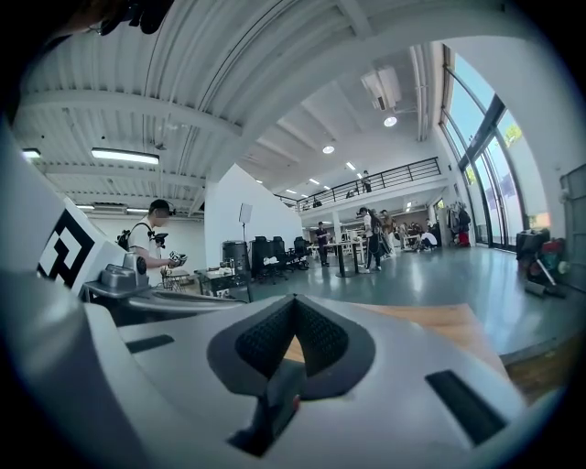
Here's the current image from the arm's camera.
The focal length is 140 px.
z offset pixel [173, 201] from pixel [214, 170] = 1.21 meters
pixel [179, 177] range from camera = 2.61 meters
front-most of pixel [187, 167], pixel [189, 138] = Pixel [189, 138]
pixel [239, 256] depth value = 3.17 meters
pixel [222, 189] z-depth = 3.21 meters
